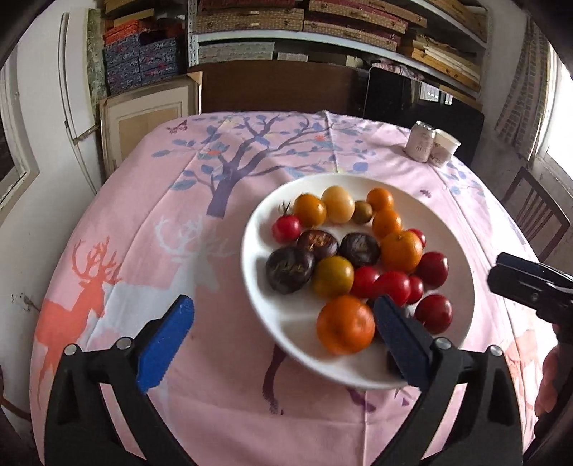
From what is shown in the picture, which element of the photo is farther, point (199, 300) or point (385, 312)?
point (199, 300)

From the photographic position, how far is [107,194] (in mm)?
271

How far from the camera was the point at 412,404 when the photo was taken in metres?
0.124

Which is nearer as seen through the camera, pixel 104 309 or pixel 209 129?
pixel 104 309

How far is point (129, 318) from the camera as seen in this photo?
0.161 metres

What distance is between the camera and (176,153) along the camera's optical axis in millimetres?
369

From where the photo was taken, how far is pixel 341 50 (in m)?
0.872

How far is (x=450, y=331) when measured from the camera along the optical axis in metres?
0.150

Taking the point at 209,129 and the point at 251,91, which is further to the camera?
the point at 251,91

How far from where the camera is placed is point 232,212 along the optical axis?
0.269 m

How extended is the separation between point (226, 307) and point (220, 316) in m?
0.010

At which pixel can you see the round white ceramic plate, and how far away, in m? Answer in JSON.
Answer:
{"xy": [455, 247], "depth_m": 0.211}

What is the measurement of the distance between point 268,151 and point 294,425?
1.302 feet

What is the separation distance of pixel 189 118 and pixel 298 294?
558 millimetres

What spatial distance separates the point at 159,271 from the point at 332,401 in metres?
0.201

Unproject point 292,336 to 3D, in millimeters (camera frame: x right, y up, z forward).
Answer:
(7, -76, 156)

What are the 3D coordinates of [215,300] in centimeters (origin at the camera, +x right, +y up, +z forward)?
(-6.3, -5.9, 18.9)

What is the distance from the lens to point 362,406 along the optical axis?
13.0cm
